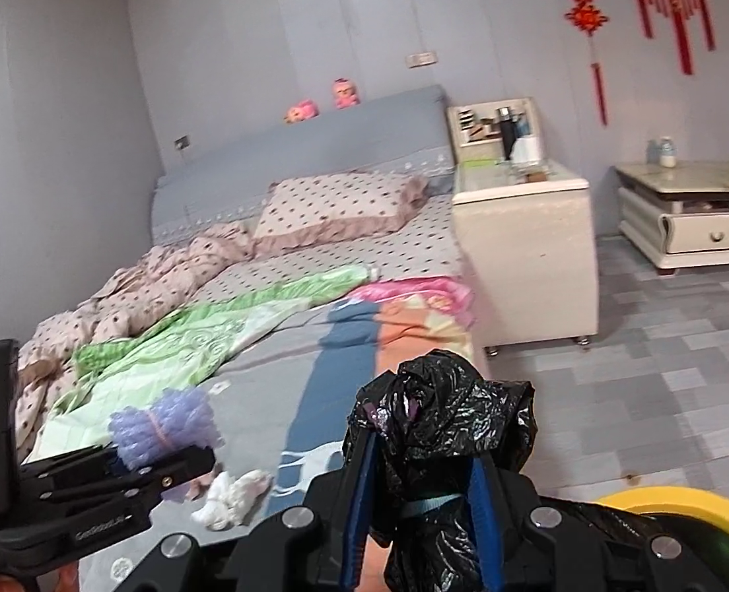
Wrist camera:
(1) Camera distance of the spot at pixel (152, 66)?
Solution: 236.2 cm
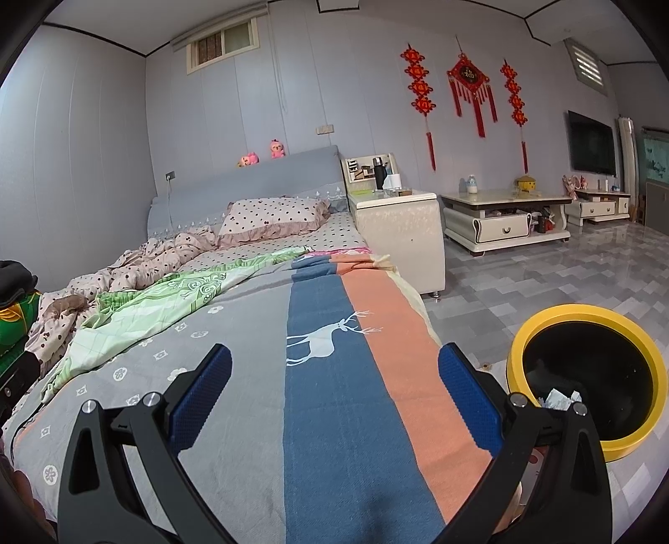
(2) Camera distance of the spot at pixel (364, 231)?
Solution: 129.9 cm
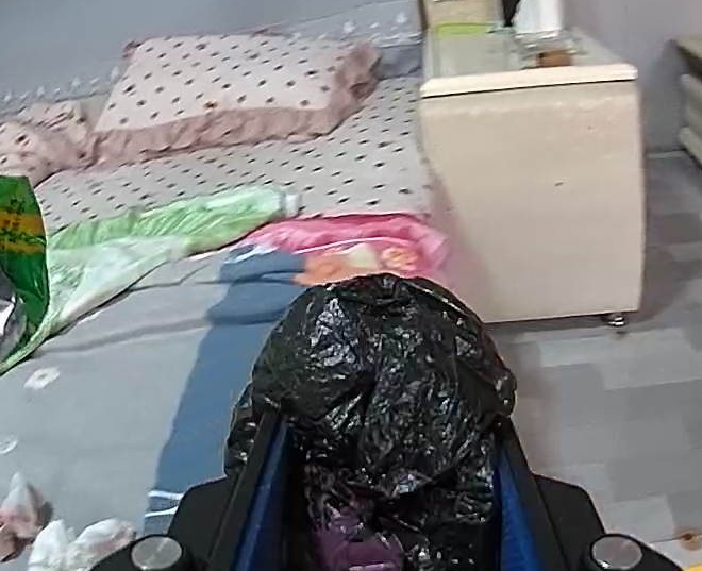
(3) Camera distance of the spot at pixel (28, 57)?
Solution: 213.7 cm
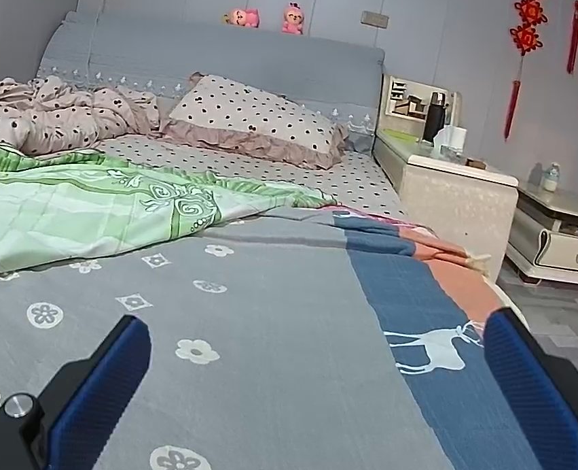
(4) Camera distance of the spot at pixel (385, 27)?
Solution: 220.4 cm
